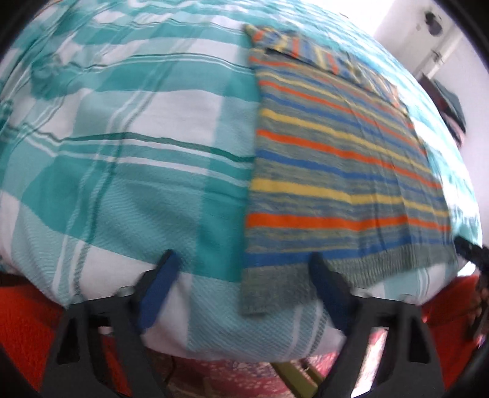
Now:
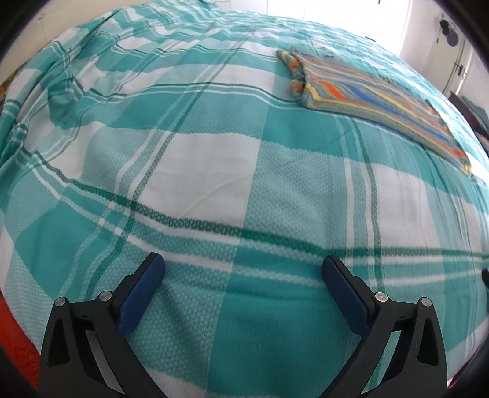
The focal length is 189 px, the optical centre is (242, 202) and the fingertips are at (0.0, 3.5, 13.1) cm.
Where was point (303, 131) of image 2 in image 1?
[257, 89]
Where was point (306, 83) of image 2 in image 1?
[265, 54]
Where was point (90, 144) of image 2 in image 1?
[81, 104]
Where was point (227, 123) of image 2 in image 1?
[198, 83]
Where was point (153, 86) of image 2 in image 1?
[132, 56]
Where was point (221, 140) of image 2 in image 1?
[194, 95]
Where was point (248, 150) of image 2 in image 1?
[214, 102]
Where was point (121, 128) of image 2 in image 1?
[109, 91]
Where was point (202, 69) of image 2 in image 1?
[175, 42]
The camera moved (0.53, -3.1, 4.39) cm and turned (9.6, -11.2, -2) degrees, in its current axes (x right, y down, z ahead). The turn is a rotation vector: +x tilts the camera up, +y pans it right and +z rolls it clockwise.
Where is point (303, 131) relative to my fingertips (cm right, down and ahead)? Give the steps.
Match in image 1: (257, 89)
Lens distortion: too large to triangulate
Depth by eye ~ 15.1 cm
Right of the camera ~ 5.3 cm
Down from the camera ~ -6.2 cm
From the fingertips = (right, down, depth) - fingertips = (5.3, -6.2, 15.1) - (0.0, 3.5, 13.1) = (5.3, -9.7, 2.0) cm
If I closed now, would that point be between the fingertips? no
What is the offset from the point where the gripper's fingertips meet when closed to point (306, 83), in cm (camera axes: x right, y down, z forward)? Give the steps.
Match in image 1: (265, 54)
Lens distortion: too large to triangulate
Depth by eye ~ 19.8 cm
Right of the camera ~ 8.3 cm
Down from the camera ~ -15.2 cm
From the fingertips = (right, down, depth) - fingertips = (8.3, -15.2, 19.8) - (0.0, 3.5, 13.1) = (8.3, -18.7, 6.7) cm
If I closed now, would that point be between the fingertips? no
